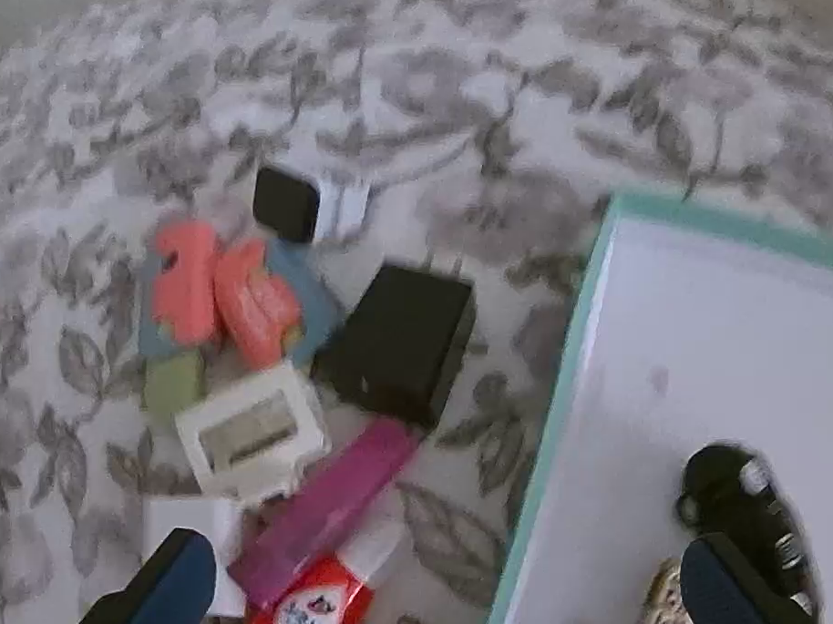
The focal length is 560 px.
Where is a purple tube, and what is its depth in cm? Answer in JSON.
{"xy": [331, 512], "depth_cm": 18.3}
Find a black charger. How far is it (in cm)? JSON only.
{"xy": [398, 343], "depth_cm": 19.3}
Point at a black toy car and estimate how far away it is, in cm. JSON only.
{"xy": [752, 512], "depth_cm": 14.7}
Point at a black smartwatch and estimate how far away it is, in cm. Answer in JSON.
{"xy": [287, 203], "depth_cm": 22.8}
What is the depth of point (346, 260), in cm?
24.6
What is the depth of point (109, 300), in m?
0.262
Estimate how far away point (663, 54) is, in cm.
28.4
